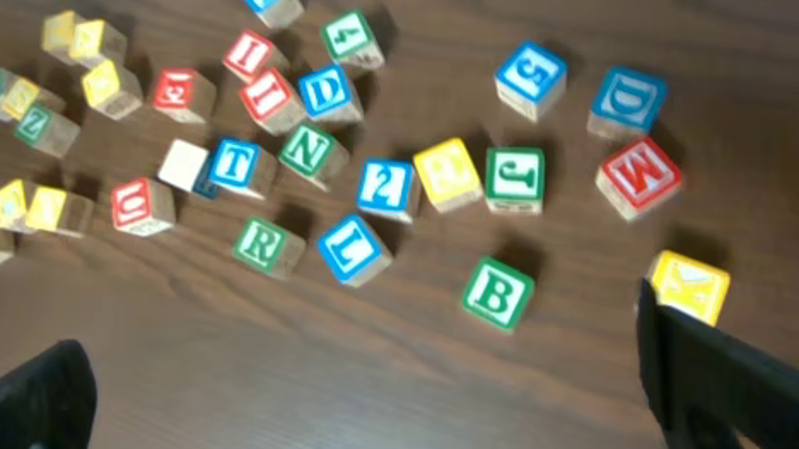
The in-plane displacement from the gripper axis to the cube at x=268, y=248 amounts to 5.0cm left and 11.5cm down.
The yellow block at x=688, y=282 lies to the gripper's right.
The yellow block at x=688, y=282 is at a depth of 26.4cm.
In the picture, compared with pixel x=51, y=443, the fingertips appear higher.
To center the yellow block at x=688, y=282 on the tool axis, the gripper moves 16.3cm right and 8.9cm down.
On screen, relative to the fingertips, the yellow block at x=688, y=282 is higher.
